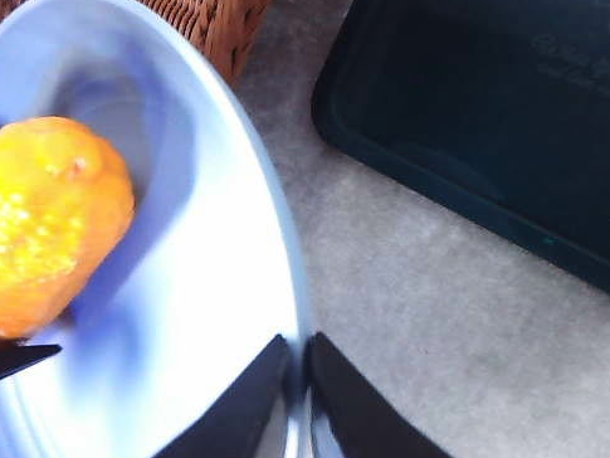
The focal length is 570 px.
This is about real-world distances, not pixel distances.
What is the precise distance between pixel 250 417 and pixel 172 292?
0.264 feet

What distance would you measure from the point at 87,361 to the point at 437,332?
139 millimetres

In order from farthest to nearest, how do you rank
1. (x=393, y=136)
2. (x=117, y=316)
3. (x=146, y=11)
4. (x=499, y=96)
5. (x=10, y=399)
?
(x=393, y=136), (x=499, y=96), (x=10, y=399), (x=117, y=316), (x=146, y=11)

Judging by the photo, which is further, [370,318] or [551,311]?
[370,318]

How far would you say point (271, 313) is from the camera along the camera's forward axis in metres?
0.14

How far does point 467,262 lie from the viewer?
0.24 metres

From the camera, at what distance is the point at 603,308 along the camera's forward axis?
0.21m

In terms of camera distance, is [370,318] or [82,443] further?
[370,318]

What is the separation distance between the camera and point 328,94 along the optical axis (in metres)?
0.27

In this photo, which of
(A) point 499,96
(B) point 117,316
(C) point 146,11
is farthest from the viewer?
(A) point 499,96

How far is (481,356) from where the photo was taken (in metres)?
0.23

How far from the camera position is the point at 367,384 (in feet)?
0.32

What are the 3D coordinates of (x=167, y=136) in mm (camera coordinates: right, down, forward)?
(-39, -26, 158)

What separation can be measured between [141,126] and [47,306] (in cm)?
6.3

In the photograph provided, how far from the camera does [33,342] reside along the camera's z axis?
200 millimetres

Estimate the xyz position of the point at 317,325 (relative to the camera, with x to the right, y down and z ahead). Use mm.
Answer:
(6, 46, 275)

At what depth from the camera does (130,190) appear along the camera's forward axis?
0.544 ft

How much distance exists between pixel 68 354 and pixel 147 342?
0.04m

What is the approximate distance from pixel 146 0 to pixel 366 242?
0.658 feet

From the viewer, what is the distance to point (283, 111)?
290 millimetres

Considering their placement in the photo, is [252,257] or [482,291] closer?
[252,257]

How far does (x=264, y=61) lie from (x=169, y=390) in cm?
19.3

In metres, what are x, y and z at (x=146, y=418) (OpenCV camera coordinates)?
(-0.046, 0.055, 0.168)
